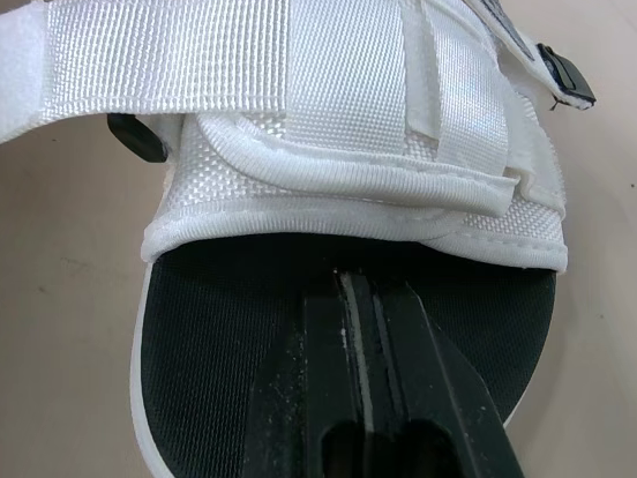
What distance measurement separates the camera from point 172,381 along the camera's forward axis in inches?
3.42

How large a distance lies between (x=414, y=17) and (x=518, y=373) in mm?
82

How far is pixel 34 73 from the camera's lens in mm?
85

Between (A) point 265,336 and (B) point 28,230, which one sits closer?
(A) point 265,336

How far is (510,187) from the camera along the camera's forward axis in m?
0.097

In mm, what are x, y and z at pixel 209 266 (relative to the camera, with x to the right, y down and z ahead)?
(-23, 6, 94)

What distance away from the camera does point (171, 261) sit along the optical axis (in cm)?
9.4

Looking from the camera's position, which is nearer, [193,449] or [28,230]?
[193,449]

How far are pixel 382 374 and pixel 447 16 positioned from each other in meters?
0.083

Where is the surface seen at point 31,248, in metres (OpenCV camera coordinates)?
(-0.071, 0.002, 0.110)

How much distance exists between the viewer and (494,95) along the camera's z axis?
10.0cm

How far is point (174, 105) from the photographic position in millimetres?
83

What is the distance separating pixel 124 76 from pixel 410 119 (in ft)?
0.182

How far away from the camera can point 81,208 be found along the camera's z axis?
0.383ft

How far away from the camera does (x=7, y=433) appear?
0.088m

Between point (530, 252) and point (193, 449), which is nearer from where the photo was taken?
point (193, 449)

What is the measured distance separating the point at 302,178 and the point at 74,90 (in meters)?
0.049
